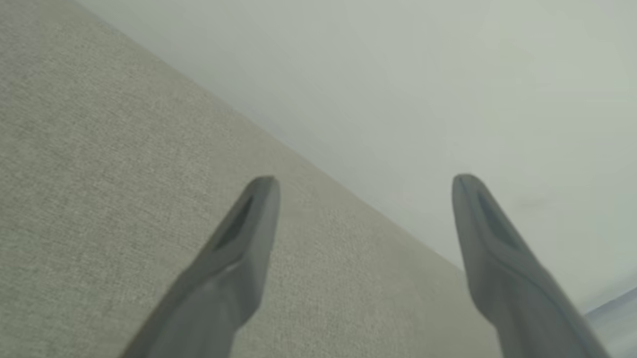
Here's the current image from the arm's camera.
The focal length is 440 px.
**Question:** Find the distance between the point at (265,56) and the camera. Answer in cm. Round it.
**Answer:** 62 cm

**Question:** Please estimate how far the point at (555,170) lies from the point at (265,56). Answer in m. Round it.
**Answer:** 0.58 m

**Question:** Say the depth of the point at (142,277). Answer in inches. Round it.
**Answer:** 10 in

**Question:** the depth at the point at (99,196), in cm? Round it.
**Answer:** 26 cm

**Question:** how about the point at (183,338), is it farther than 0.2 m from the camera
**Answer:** no

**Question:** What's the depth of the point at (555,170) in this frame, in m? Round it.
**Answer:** 0.79 m

